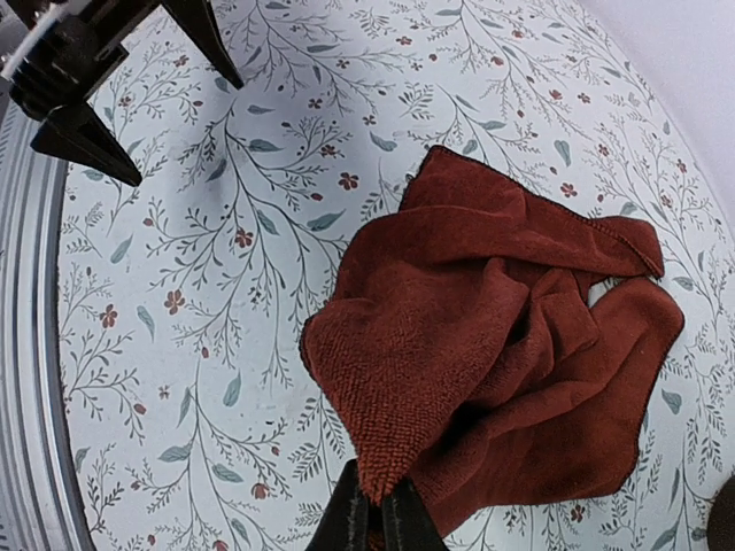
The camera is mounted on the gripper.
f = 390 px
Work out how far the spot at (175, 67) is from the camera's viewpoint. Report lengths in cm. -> 35.5 cm.
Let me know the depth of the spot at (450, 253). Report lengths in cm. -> 26.5 cm.
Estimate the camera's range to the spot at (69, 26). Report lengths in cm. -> 10.1 cm.
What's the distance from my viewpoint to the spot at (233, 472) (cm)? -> 23.8 cm.
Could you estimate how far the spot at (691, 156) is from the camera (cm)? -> 35.7 cm.
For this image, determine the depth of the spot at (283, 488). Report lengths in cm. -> 23.7 cm.
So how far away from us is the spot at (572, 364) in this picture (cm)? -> 25.7 cm.
